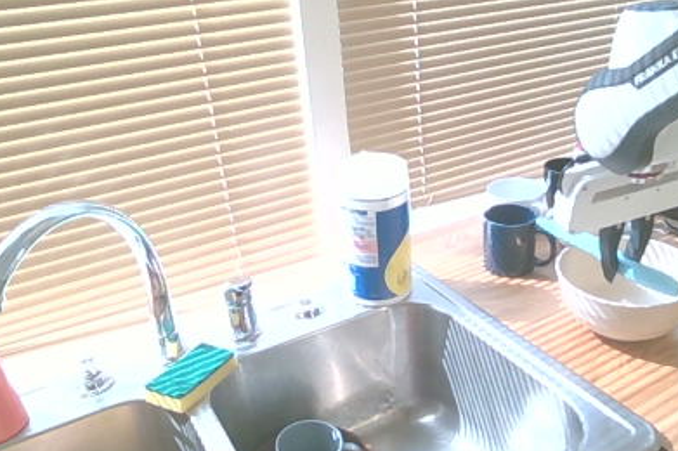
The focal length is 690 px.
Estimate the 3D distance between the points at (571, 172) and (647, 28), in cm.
17.2
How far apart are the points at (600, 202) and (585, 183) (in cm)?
3.9
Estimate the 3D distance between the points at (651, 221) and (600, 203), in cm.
9.6
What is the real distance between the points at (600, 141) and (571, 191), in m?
0.15
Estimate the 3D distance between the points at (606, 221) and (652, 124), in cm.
24.4
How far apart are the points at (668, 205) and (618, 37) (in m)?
0.23
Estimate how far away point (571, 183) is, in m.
0.77
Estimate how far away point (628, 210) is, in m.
0.81
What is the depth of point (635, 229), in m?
0.84
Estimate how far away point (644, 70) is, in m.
0.57
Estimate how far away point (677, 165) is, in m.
0.79
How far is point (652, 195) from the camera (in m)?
0.81
